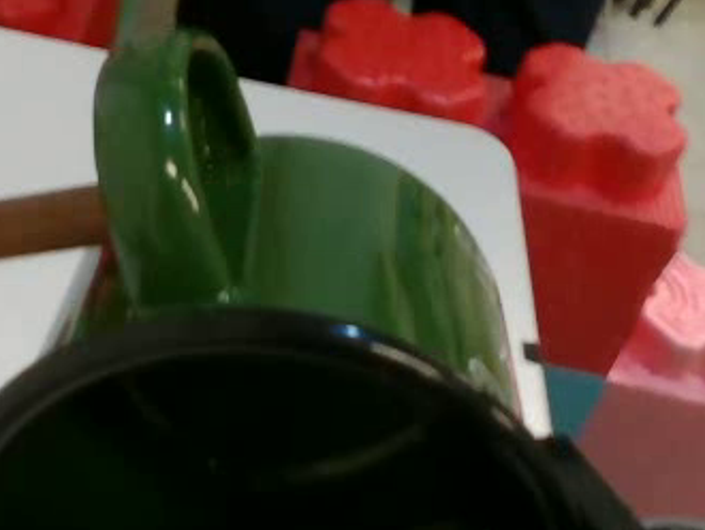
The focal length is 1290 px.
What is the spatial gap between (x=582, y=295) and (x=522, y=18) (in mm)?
233

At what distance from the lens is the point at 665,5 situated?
7.586ft

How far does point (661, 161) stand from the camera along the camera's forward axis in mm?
926

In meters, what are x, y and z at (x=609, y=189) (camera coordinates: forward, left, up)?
(0.934, -0.183, 0.054)

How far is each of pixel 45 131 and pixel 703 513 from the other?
0.705 metres

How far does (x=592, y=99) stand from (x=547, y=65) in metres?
0.045

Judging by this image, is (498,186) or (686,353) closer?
(498,186)

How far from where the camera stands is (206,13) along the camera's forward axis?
1.035m

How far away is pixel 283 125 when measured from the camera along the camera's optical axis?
2.490 feet

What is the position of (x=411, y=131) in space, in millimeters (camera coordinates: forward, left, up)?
(787, -36, 81)

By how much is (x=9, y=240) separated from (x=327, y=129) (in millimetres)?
576

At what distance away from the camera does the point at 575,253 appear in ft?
3.135

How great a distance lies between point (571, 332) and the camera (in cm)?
100.8

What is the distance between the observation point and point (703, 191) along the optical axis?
193.0 centimetres

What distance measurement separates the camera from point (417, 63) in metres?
0.933

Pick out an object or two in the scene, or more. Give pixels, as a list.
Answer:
- handle (171, 159)

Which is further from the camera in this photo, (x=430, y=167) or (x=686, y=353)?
(x=686, y=353)
